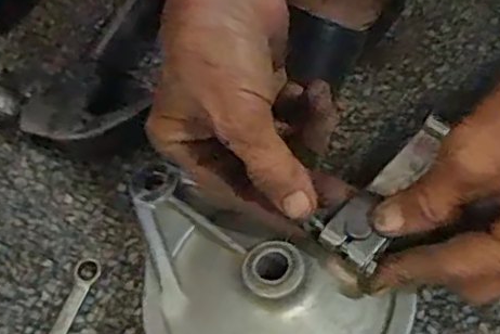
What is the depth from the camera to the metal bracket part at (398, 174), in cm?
30.2
